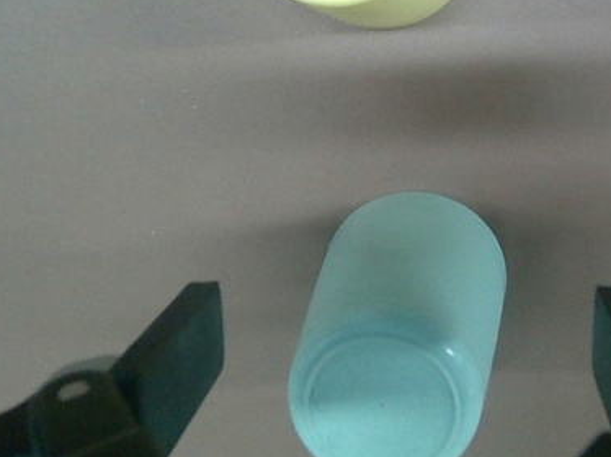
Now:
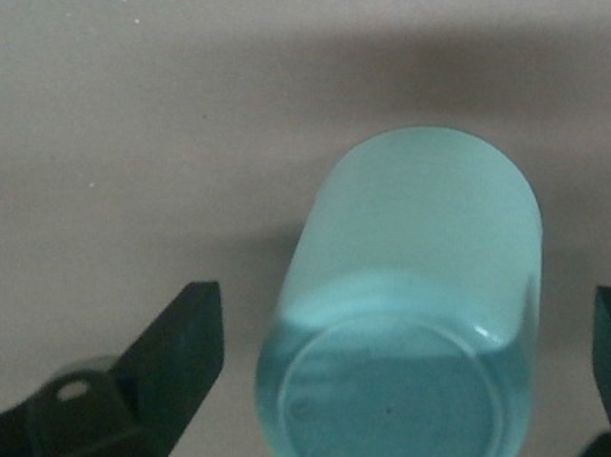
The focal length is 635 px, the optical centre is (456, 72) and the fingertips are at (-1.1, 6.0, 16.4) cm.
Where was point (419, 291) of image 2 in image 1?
[404, 322]
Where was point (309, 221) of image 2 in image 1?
[325, 263]
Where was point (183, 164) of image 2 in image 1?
[226, 216]
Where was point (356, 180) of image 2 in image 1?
[361, 234]
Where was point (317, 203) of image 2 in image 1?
[331, 250]
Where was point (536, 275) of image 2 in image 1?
[498, 307]
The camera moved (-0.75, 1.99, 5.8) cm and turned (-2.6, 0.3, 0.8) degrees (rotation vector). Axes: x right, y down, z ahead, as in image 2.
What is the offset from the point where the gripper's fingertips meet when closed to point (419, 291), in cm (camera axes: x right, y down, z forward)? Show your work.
Match in image 1: (404, 322)
Lens distortion: small
Corrected for the turn = (404, 322) rotated by (2.6, -0.3, -0.8) degrees = (405, 290)
Disparity in x = 405 - 419 = -14 px
Pixels from centre = 405 - 456 = -51 px
Depth = (focal length * move right - pixels from centre * move ahead) / disparity = (635 * (-0.75) - (-51) * 5.8) / (-14) = (-476.25 - (-295.8)) / (-14) = -180.45 / (-14) = 12.9 cm
Right of the camera = (x - centre x) * depth / focal length = (419 - 456) * 12.9 / 635 = -0.8 cm
Down from the camera = (y - centre y) * depth / focal length = (291 - 72) * 12.9 / 635 = 4.4 cm
From the fingertips = (right, down, depth) - fingertips = (-0.8, 4.4, 12.9) - (-1.1, 6.0, 16.4) = (0.3, -1.6, -3.5) cm
Between the fingers? no
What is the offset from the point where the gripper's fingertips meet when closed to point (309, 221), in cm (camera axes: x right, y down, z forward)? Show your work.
Match in image 1: (325, 263)
Lens distortion: small, but the parallax is too slight for a reliable depth
Depth by eye ≈ 17.1 cm
Right of the camera = (x - centre x) * depth / focal length = (309 - 456) * 17.1 / 635 = -4.0 cm
Down from the camera = (y - centre y) * depth / focal length = (221 - 72) * 17.1 / 635 = 4.0 cm
From the fingertips = (right, down, depth) - fingertips = (-4.0, 4.0, 17.1) - (-1.1, 6.0, 16.4) = (-2.9, -2.0, 0.7) cm
Between the fingers? no
